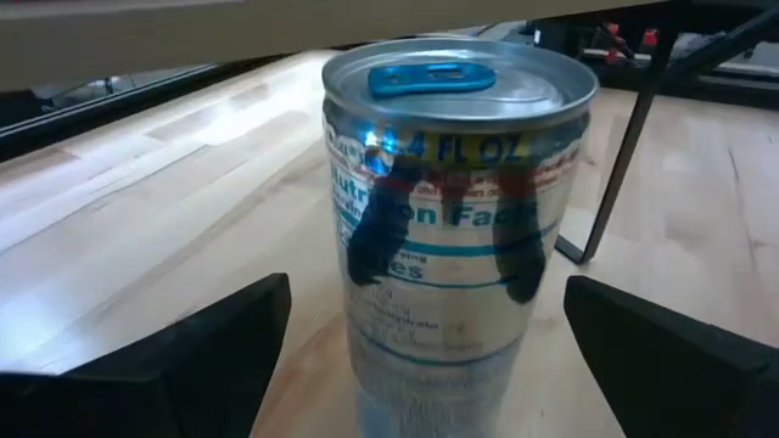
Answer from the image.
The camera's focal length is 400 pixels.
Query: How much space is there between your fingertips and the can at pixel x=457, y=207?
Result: 4.9 cm
